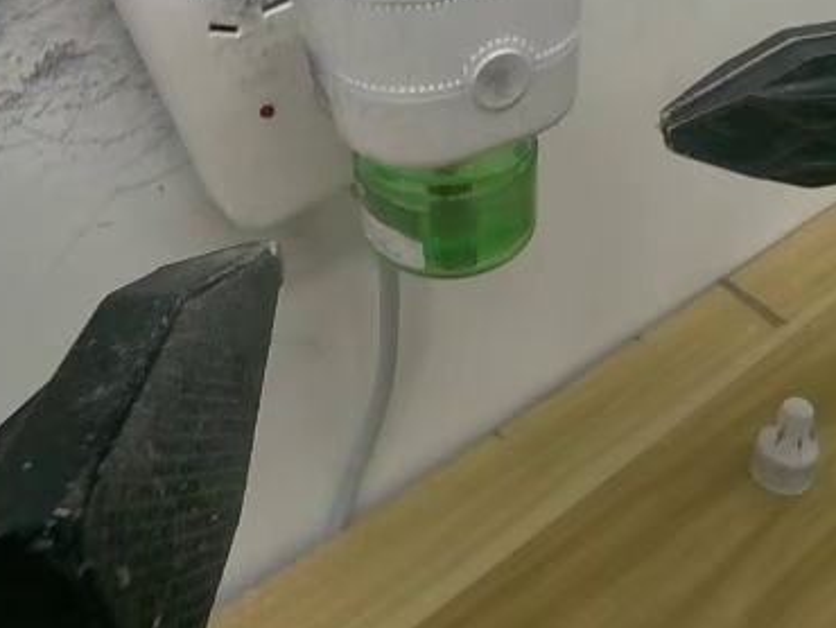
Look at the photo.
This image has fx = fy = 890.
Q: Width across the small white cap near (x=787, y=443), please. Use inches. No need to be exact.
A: ~1 inch
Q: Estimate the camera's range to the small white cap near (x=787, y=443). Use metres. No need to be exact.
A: ~0.36 metres
